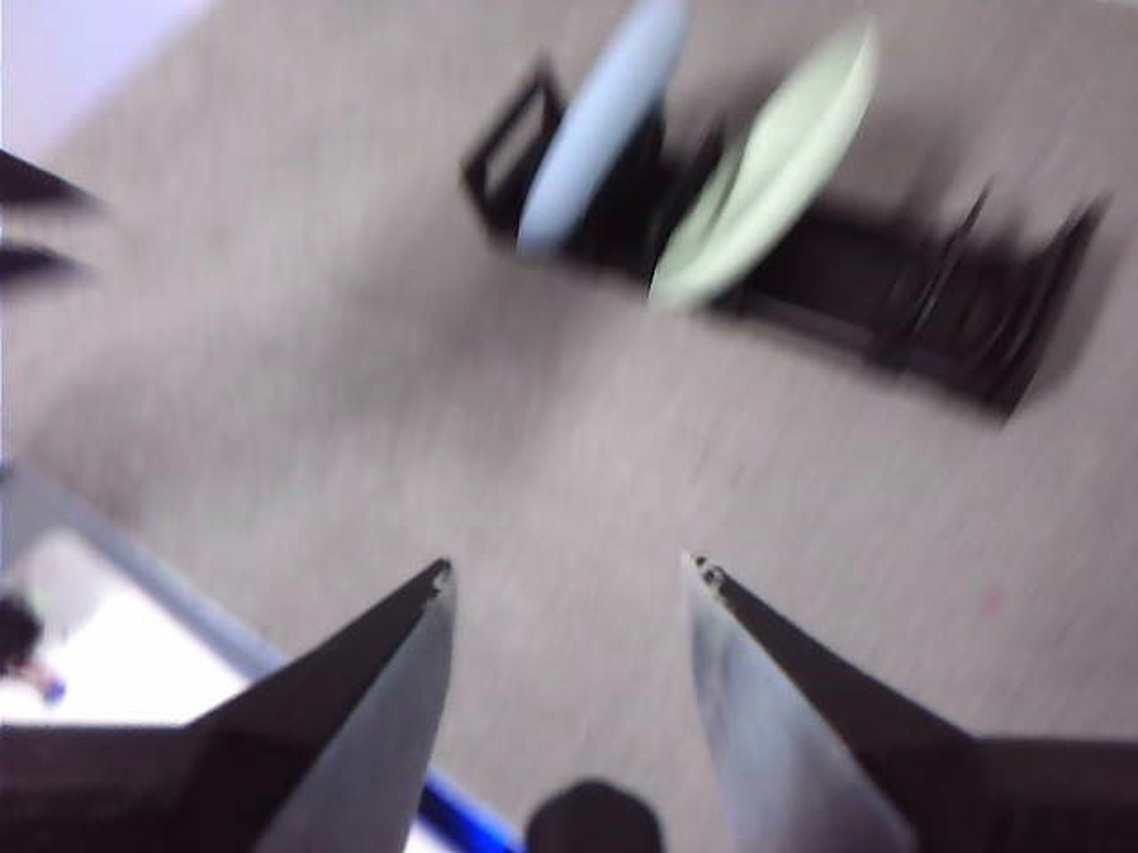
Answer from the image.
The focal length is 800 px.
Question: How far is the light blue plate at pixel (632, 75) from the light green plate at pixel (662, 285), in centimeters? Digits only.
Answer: 12.5

